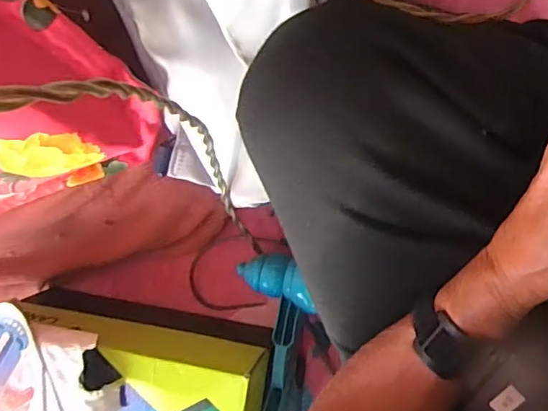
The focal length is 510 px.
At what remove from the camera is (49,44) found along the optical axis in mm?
382

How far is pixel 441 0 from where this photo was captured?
435mm

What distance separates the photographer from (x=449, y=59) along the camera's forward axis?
0.310 m

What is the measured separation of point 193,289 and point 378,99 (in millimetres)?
367

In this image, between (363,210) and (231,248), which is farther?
(231,248)

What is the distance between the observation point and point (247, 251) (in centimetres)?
56.3

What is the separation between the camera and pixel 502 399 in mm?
302

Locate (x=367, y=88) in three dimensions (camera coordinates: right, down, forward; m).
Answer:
(0.057, -0.070, 0.299)

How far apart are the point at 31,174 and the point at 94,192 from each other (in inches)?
3.39

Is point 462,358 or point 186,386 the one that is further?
point 186,386

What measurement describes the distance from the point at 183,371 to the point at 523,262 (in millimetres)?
333

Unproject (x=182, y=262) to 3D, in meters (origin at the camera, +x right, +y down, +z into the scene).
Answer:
(-0.090, 0.060, 0.591)

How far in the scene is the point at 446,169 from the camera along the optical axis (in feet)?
1.022

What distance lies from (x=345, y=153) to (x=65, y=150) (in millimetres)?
226

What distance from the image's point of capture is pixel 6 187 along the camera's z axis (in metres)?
0.469

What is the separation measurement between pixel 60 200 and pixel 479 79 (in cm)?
39.3

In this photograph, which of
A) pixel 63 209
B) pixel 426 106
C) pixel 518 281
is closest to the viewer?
pixel 518 281

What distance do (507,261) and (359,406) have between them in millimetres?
149

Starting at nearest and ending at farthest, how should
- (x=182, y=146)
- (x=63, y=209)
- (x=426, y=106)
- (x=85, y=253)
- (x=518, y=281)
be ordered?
(x=518, y=281) → (x=426, y=106) → (x=182, y=146) → (x=63, y=209) → (x=85, y=253)

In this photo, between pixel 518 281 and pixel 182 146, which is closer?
pixel 518 281

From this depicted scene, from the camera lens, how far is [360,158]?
1.010 ft

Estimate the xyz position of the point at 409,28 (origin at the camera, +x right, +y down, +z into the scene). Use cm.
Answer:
(8.5, -11.1, 30.7)

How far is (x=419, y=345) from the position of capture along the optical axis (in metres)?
0.327
